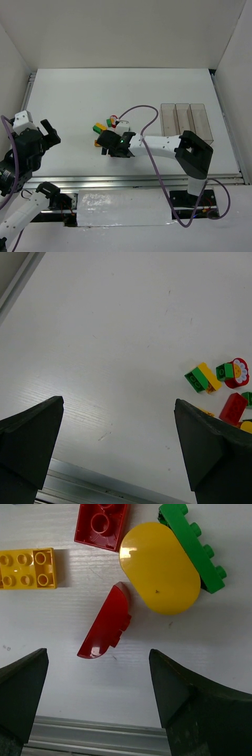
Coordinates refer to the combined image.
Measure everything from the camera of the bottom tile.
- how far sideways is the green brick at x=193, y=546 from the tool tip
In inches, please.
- I'd say 2.3 in right.
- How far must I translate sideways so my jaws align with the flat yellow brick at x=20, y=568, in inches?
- Close to 2.5 in left.
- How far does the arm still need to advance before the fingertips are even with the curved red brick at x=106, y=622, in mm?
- Something like 18 mm.
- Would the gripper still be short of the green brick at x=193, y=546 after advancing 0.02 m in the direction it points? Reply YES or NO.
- YES
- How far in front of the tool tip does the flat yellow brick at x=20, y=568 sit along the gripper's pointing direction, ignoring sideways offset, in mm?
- I'd say 61 mm.
